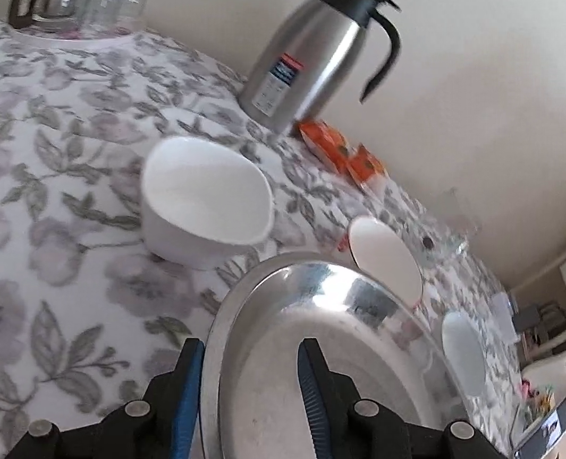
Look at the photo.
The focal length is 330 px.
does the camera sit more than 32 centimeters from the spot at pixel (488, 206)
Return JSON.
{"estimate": true}

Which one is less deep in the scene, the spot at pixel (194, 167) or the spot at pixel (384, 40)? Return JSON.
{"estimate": "spot at pixel (194, 167)"}

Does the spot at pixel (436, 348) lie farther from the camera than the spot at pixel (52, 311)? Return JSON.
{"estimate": true}

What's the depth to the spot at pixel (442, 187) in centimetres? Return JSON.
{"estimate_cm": 63.9}

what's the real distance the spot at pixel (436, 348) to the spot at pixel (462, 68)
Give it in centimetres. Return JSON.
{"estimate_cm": 52.2}

